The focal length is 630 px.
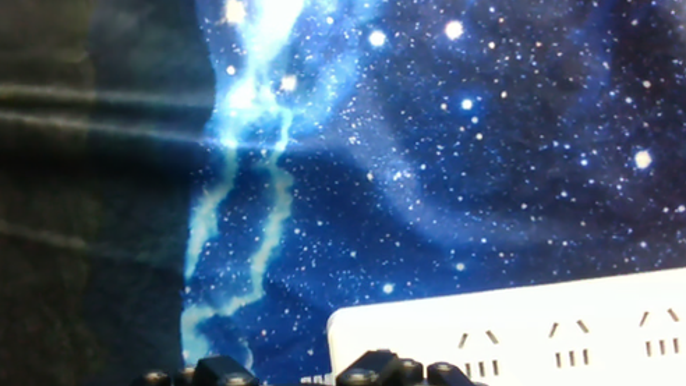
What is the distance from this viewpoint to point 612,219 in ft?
1.072

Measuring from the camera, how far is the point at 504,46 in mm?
323

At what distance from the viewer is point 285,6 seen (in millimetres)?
319

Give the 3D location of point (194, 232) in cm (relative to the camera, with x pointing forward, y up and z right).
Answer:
(32.2, -2.0, -7.7)

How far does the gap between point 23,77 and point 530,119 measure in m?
0.260

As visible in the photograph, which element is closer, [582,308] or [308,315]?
[582,308]

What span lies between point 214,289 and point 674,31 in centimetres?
26.3

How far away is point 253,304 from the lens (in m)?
0.324

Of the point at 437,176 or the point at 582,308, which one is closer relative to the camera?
the point at 582,308

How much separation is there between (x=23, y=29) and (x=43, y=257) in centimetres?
11.8

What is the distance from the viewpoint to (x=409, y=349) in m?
0.300

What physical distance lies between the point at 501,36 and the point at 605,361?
0.537 ft

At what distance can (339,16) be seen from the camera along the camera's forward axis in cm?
32.0

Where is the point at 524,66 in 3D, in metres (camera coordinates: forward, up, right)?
(0.324, 0.064, 0.091)

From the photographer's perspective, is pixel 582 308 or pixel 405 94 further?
pixel 405 94

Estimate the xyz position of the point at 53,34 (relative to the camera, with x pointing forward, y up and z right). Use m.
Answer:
(0.317, 0.082, -0.149)

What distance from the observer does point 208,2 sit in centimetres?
31.8

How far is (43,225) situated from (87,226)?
22 mm

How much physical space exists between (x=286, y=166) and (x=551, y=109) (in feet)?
0.448

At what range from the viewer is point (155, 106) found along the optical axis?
0.317 metres

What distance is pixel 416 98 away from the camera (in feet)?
1.059
